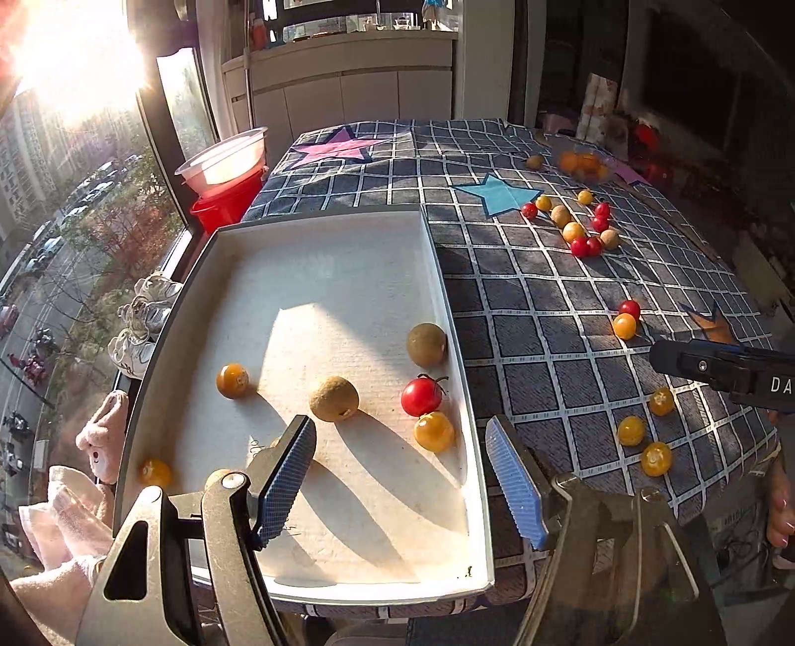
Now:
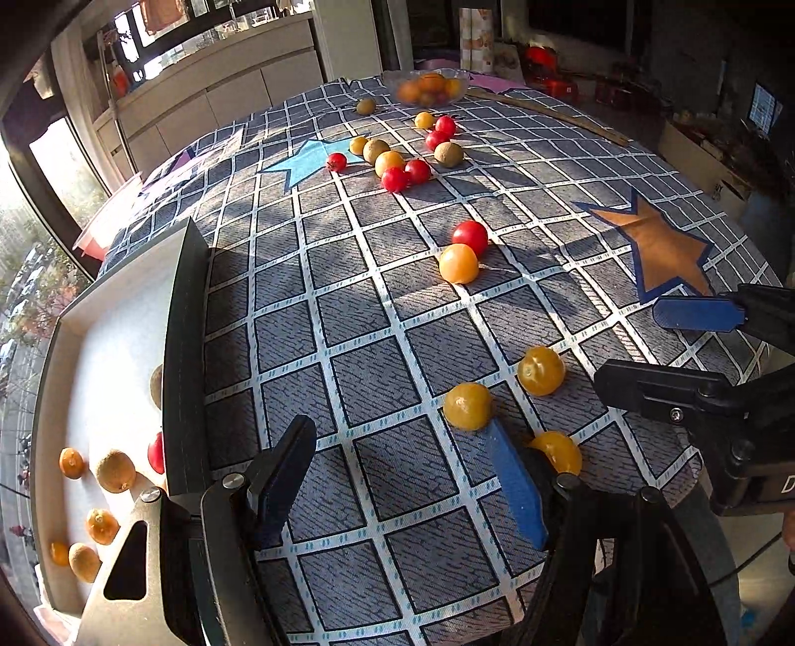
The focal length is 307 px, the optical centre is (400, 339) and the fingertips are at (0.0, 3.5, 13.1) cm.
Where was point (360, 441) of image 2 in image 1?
[572, 418]
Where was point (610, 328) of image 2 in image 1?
[691, 391]
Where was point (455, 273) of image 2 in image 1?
[623, 332]
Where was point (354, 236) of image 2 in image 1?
[555, 280]
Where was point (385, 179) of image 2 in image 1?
[573, 245]
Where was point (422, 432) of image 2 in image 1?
[603, 420]
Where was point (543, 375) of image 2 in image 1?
[664, 403]
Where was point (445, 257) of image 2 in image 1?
[619, 320]
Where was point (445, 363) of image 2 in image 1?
[615, 384]
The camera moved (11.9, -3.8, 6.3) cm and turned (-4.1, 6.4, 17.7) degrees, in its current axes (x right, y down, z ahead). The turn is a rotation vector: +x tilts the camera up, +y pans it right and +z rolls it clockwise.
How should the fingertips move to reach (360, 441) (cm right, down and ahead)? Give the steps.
Same point in image 1: (572, 418)
Lens distortion: too large to triangulate
Depth ≈ 12.6 cm
Right of the camera ≈ -1.7 cm
Down from the camera ≈ 4.4 cm
Offset = (right, down, depth) - fingertips = (-1.7, 4.4, 12.6) - (0.0, 3.5, 13.1) = (-1.7, 0.9, -0.5) cm
Is that point where the fingertips would close? yes
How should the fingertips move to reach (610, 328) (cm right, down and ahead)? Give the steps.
Same point in image 1: (691, 391)
Lens distortion: too large to triangulate
Depth ≈ 14.0 cm
Right of the camera ≈ 11.5 cm
Down from the camera ≈ -0.6 cm
Offset = (right, down, depth) - fingertips = (11.5, -0.6, 14.0) - (0.0, 3.5, 13.1) = (11.5, -4.1, 0.9) cm
Is that point where the fingertips would close? no
